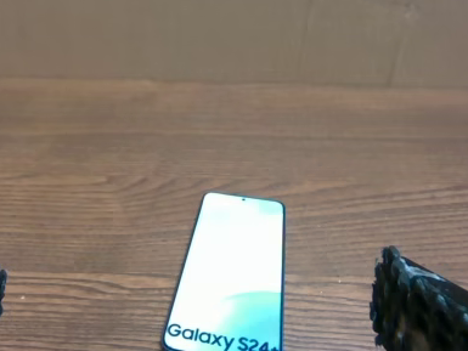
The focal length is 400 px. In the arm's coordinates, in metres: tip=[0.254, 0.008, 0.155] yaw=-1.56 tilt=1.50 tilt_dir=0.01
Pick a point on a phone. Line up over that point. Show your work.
Phone: pixel (224, 318)
Going straight down, the gripper lands: below the image
Error right in the image ≈ 0.029 m
Error up in the image ≈ 0.097 m
Image right, in the arm's axes = (cos(yaw), sin(yaw)) = (cos(-1.56), sin(-1.56)) = (0.011, -1.000)
Image up, in the arm's axes = (-sin(yaw), cos(yaw)) = (1.000, 0.011)
Move = error right × image right + error up × image up = 0.029 × (0.011, -1.000) + 0.097 × (1.000, 0.011) = (0.097, -0.028) m
Target = tip + move = (0.254, 0.008) + (0.097, -0.028) = (0.351, -0.020) m
Distance to move = √(0.097² + (-0.028)²) = 0.101 m
Lined up to begin with (within 0.02 m)? 0.101 ≥ 0.02, so no
